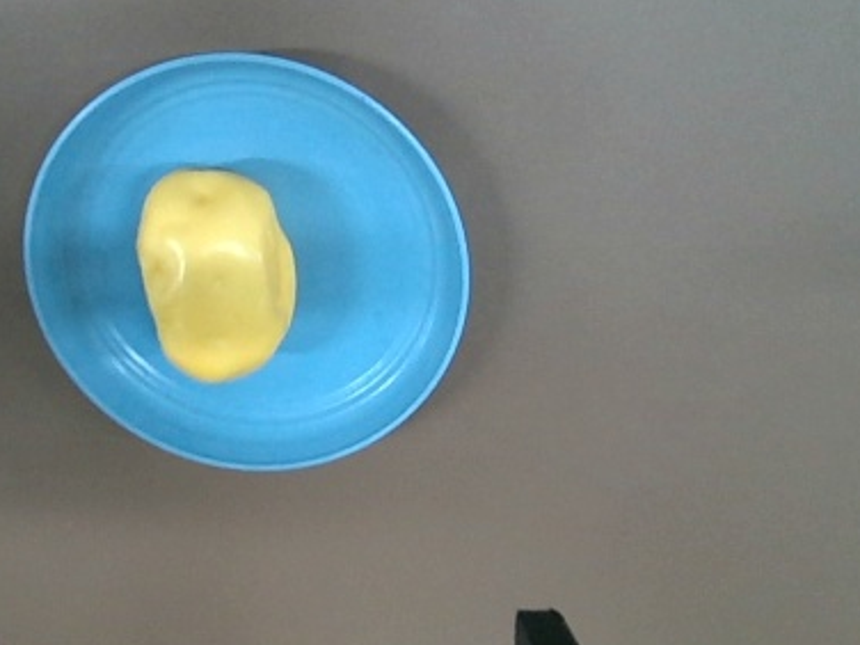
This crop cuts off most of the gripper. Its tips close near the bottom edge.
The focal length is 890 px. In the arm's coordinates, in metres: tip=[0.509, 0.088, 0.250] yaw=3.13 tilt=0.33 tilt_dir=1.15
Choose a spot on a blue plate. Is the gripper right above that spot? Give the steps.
Blue plate: at (367, 206)
Going straight down, the gripper lands at: (361, 212)
Error right in the image ~ 0.003 m
Error up in the image ~ 0.002 m
Image right, in the arm's axes = (cos(yaw), sin(yaw)) = (cos(3.13), sin(3.13)) = (-1.000, 0.012)
Image up, in the arm's axes = (-sin(yaw), cos(yaw)) = (-0.012, -1.000)
Move = error right * image right + error up * image up = 0.003 * (-1.000, 0.012) + 0.002 * (-0.012, -1.000) = (-0.003, -0.002) m
Goal = tip + move = (0.509, 0.088) + (-0.003, -0.002) = (0.506, 0.086) m
Distance to move = sqrt((-0.003)**2 + (-0.002)**2) = 0.004 m
Lined up (within 0.02 m)? 0.004 < 0.02, so yes
